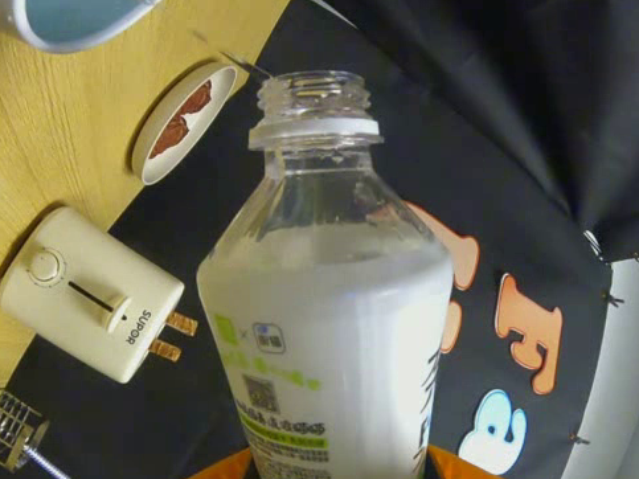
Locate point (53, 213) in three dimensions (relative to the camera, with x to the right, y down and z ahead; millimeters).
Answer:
(-228, -29, 323)

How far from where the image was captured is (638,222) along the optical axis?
49.14 inches

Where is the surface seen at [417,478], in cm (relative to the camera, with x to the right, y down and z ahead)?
(2.6, 7.5, 10.1)

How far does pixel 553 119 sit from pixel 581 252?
22.43 inches

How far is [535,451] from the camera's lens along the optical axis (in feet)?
2.996

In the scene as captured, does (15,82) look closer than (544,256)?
Yes

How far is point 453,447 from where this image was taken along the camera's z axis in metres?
0.760

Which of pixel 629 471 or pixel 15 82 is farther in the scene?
pixel 629 471

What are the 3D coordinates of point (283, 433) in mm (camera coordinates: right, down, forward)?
(-9, 50, 90)

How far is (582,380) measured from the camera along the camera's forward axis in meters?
1.129

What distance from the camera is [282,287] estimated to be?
79mm

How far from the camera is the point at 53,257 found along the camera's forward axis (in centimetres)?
31.2

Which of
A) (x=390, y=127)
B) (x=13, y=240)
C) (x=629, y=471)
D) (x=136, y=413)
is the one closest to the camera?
(x=13, y=240)

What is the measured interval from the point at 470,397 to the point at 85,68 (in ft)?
2.986

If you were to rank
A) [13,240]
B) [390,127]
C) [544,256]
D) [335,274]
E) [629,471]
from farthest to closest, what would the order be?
[629,471] > [544,256] > [390,127] > [13,240] > [335,274]

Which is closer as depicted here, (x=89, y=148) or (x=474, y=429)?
(x=89, y=148)

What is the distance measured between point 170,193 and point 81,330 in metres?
0.386

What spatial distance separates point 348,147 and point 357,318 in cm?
4.3

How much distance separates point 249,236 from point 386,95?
1.008 metres

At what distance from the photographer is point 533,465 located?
2.941 feet

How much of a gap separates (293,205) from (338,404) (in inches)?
1.91

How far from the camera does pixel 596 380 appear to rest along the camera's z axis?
1.244m

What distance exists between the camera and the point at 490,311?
938mm
